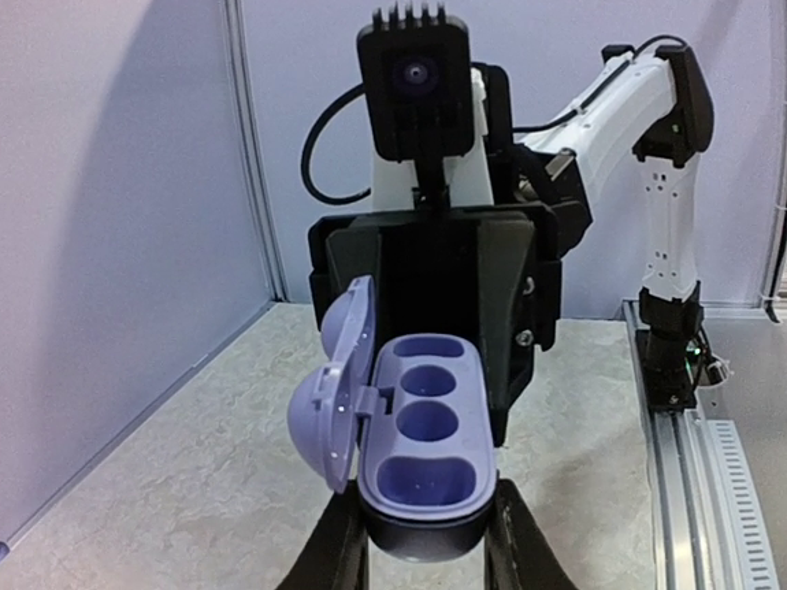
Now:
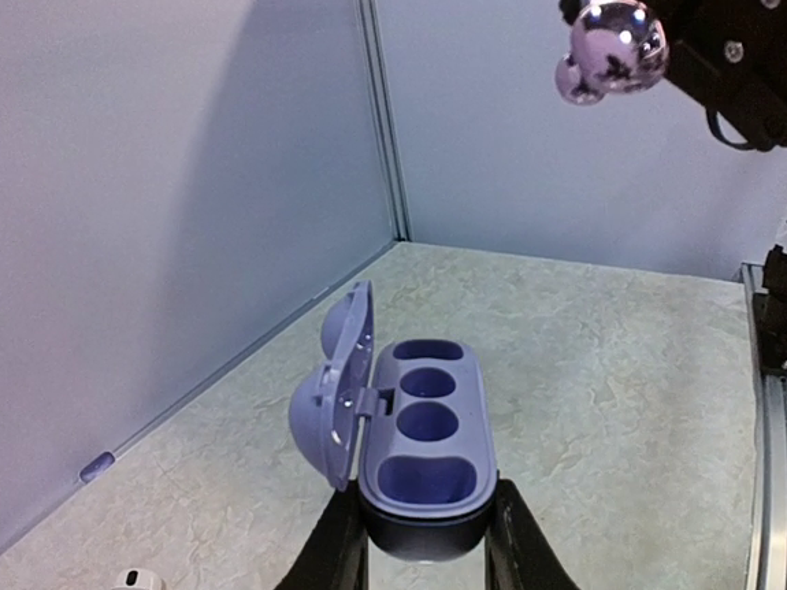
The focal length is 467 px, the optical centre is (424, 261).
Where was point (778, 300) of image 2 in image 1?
[658, 337]
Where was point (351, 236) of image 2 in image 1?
[226, 300]
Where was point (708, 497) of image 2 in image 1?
[606, 542]
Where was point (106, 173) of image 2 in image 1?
out of view
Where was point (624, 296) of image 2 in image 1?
hidden
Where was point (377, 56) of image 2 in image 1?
[248, 113]
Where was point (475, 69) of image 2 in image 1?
[345, 124]
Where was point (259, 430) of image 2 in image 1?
[148, 512]
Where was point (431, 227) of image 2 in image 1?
[307, 287]
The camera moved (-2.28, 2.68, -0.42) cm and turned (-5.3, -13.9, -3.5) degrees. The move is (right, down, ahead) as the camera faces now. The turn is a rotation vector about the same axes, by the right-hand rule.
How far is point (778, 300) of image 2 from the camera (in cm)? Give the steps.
In image 1: (658, 337)
Lens distortion: too large to triangulate
Estimated depth: about 50.2 cm
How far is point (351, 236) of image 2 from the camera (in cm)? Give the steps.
In image 1: (226, 300)
Lens distortion: too large to triangulate
Estimated depth: about 94.2 cm
